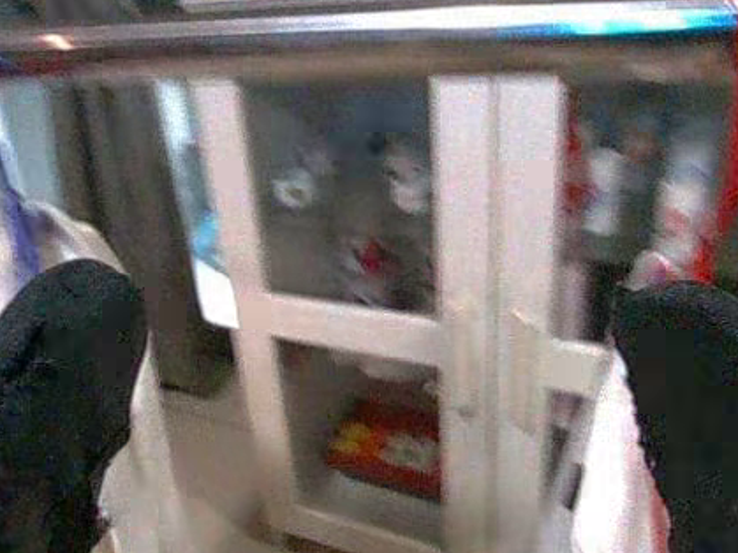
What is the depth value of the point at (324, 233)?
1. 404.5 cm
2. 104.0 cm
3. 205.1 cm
2
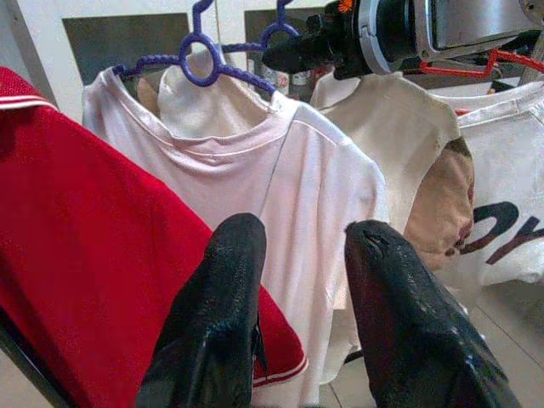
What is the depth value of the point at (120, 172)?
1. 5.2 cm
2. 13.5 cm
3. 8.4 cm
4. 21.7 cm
4
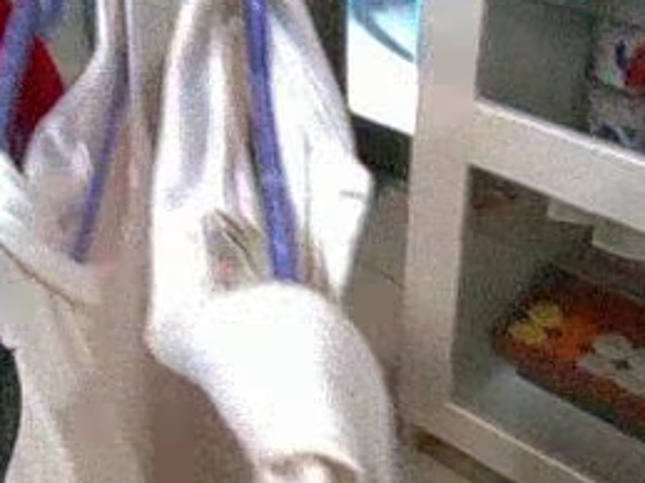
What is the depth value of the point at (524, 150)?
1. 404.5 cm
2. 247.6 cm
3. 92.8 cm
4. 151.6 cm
3
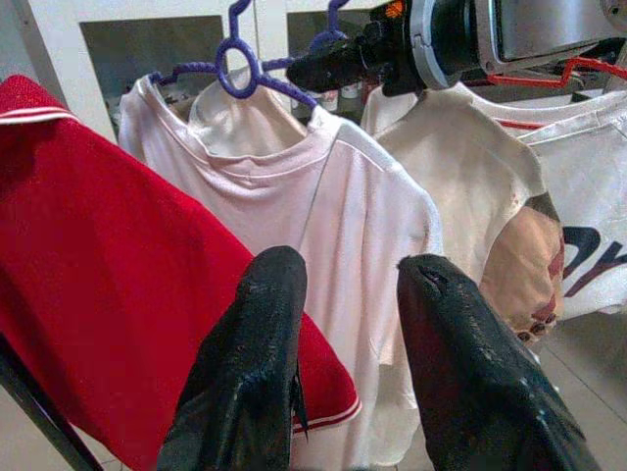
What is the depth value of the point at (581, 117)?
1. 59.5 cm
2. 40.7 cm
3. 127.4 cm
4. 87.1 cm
2
